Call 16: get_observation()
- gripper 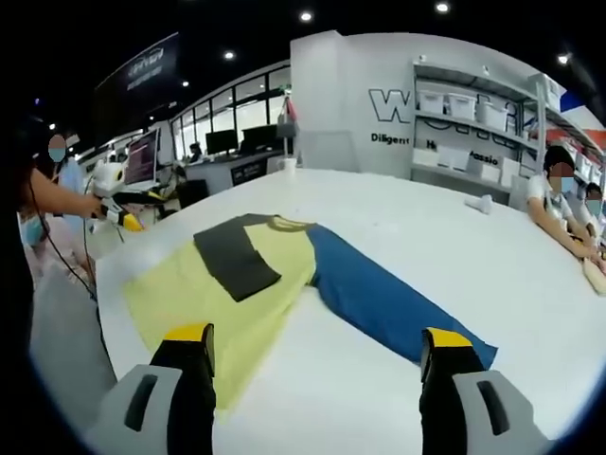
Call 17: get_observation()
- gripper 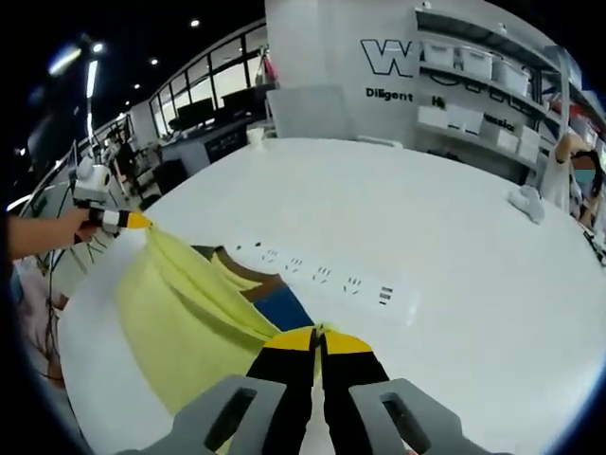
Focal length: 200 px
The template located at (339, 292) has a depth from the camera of 0.23 meters.
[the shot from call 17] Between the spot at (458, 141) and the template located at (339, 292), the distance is 2.24 meters.
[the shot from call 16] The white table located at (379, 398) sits 0.15 meters from the camera.
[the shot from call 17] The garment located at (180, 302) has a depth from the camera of 0.22 meters.
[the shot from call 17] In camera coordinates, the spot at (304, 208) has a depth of 0.37 meters.
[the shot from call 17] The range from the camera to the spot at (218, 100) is 3.05 meters.
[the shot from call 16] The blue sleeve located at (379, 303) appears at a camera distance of 0.27 meters.
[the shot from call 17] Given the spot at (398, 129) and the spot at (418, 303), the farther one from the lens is the spot at (398, 129).
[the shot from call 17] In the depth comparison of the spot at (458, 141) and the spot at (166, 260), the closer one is the spot at (166, 260).
